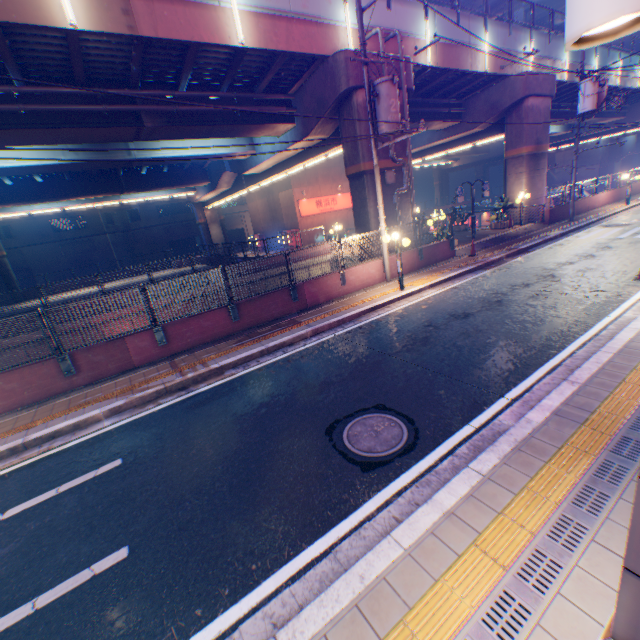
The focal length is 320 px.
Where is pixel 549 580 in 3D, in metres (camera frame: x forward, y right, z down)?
(2.78, 1.99, 2.26)

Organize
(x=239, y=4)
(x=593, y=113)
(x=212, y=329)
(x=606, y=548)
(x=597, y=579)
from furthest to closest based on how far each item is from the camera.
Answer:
(x=593, y=113)
(x=239, y=4)
(x=212, y=329)
(x=606, y=548)
(x=597, y=579)

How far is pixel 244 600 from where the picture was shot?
324cm

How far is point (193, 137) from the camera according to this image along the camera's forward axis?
1553cm

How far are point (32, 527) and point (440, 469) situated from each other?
5875 mm

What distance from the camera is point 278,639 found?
8.90ft

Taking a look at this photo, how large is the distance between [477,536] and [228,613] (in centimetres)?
259

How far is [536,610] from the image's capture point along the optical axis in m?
2.60

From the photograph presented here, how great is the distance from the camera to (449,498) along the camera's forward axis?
3680 mm

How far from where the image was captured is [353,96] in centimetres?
1353

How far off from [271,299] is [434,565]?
9.24 meters

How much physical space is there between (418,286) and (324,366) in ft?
21.2

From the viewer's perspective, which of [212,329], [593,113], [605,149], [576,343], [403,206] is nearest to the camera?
[576,343]

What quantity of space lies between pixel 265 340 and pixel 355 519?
6.47 metres

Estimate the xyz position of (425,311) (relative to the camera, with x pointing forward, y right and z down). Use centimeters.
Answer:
(1033, 341, -27)

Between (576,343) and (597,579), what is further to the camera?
(576,343)

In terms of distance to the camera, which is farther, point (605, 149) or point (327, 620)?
point (605, 149)

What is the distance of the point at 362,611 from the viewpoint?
2799mm

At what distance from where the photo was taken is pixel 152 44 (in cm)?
1071

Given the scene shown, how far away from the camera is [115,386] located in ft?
27.5

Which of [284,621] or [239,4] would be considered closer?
[284,621]

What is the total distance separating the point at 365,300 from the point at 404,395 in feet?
20.4

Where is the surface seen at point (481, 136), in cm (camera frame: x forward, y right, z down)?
(2377, 1199, -1363)
